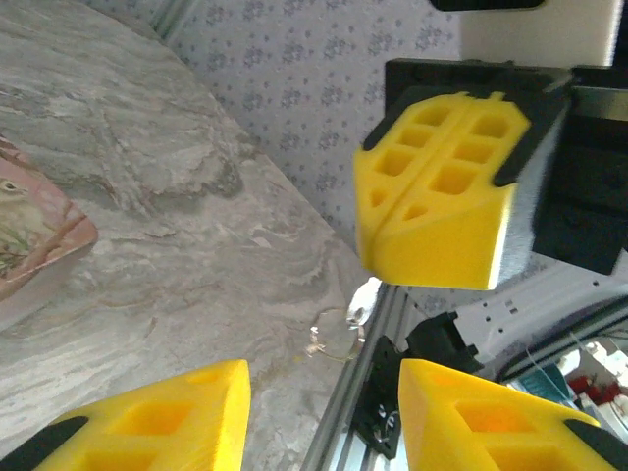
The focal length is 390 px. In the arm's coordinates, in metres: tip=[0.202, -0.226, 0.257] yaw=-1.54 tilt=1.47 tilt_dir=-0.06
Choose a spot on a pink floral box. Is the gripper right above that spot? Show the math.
Pink floral box: at (46, 233)
Spot straight below the gripper: below the image
Offset right in the image ≈ -0.101 m
Offset up in the image ≈ 0.144 m
Image right, in the arm's axes = (cos(yaw), sin(yaw)) = (cos(-1.54), sin(-1.54)) = (0.031, -1.000)
Image up, in the arm's axes = (-sin(yaw), cos(yaw)) = (1.000, 0.031)
Move = offset right · image right + offset up · image up = -0.101 · (0.031, -1.000) + 0.144 · (1.000, 0.031) = (0.141, 0.105) m
New position = tip + move = (0.202, -0.226) + (0.141, 0.105) = (0.343, -0.121) m
Length of the move = √(0.141² + 0.105²) = 0.176 m
Lined up (within 0.02 m)? 0.176 ≥ 0.02, so no
